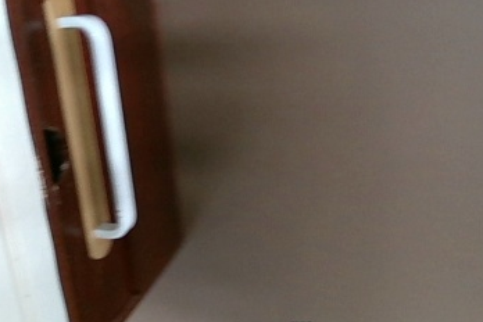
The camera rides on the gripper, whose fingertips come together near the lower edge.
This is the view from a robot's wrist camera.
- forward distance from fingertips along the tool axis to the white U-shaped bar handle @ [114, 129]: 24 cm
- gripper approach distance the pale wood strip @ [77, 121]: 24 cm
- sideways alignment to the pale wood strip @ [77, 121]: Left by 5 cm
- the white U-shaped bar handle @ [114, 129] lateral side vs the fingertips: Left
